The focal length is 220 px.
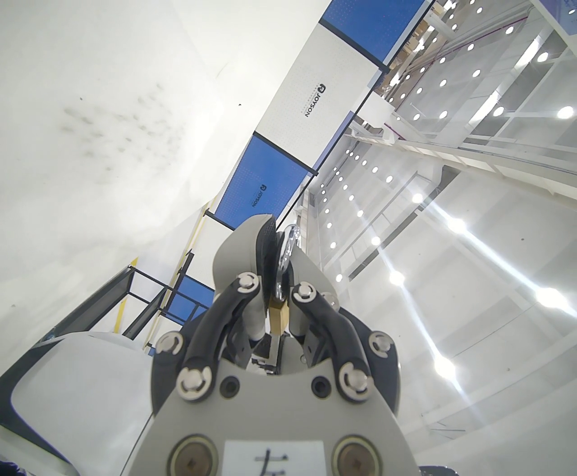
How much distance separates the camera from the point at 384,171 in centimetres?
935.8

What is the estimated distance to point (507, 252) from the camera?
229.67 inches

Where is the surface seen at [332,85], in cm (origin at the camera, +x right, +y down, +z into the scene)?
(60.7, -182.5, 250.6)

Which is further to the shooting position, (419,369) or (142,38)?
(419,369)

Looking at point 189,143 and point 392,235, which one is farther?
point 392,235

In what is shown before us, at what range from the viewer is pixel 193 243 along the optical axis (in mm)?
4303

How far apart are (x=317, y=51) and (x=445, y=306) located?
790.8 centimetres

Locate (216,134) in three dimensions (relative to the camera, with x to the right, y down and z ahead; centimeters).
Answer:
(-10.3, -16.6, 33.9)

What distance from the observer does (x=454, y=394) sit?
550.8cm

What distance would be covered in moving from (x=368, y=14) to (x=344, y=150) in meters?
9.077

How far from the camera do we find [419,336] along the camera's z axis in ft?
23.255

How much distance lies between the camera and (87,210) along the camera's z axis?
167 millimetres

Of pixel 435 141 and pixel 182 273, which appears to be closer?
pixel 182 273

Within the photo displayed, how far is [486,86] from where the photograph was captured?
695.3 centimetres

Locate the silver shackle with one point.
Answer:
(288,253)

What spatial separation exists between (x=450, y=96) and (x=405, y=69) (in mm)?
2452

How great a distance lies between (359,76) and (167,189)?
9.800 ft

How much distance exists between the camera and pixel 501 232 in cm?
613.4
